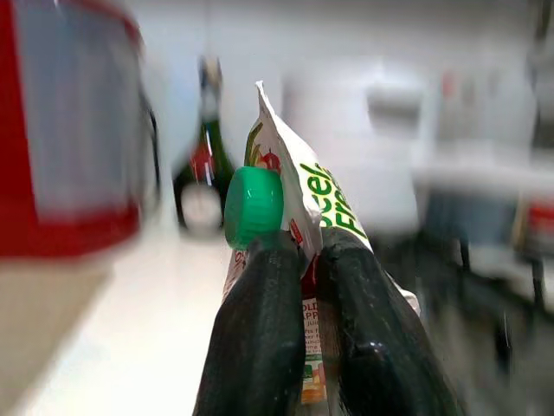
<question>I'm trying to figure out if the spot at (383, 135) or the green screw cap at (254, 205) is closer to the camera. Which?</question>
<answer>The green screw cap at (254, 205)</answer>
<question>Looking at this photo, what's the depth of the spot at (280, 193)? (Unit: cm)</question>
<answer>11.7 centimeters</answer>
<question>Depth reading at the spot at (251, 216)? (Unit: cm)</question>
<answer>11.5 centimeters</answer>
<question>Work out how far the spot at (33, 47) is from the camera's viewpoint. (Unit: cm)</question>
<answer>34.7 centimeters</answer>
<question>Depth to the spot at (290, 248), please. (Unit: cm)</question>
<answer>7.9 centimeters</answer>
